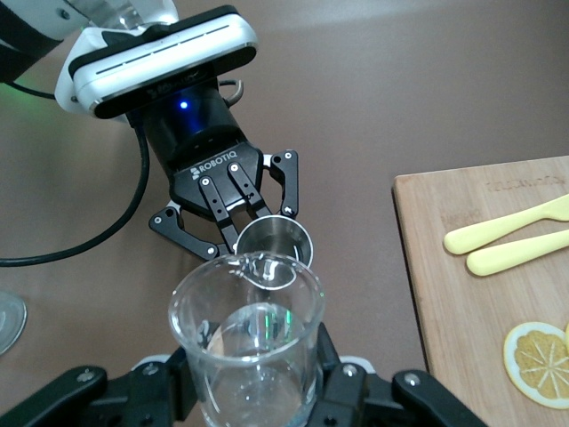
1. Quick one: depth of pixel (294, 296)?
13.9 cm
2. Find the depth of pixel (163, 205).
40.4 cm
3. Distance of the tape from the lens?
can't see any tape
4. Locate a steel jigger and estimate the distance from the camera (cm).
(276, 245), 22.0 cm
